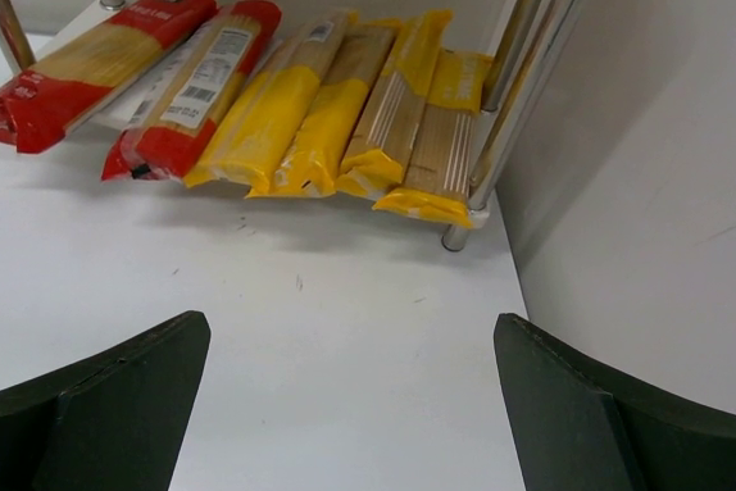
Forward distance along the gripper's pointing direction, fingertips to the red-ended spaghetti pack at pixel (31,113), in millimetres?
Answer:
About 287 millimetres along the axis.
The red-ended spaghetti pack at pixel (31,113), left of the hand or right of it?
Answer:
Looks like left.
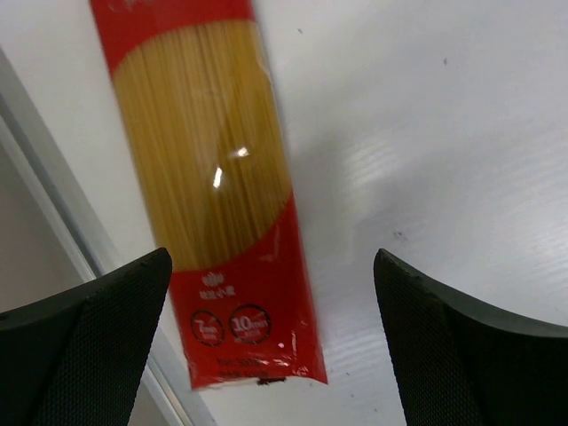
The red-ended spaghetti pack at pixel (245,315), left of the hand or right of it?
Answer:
Looks like left.
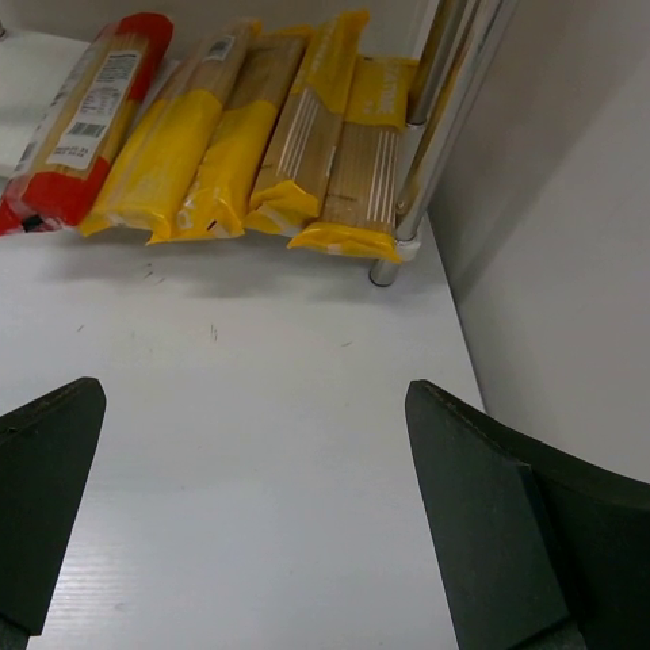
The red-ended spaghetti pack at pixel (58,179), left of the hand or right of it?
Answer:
Looks like left.
